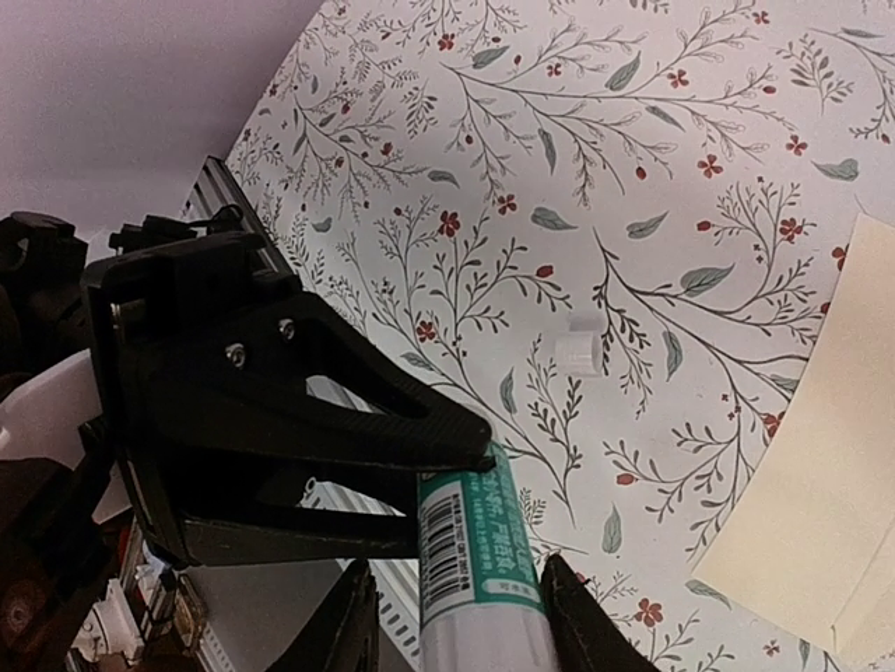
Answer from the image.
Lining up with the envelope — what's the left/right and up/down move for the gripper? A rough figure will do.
187 millimeters to the right and 98 millimeters down.
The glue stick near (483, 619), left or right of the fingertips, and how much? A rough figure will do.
4 millimeters to the right.
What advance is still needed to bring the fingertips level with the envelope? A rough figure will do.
Approximately 56 millimeters.
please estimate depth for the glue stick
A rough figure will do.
Approximately 66 millimeters.
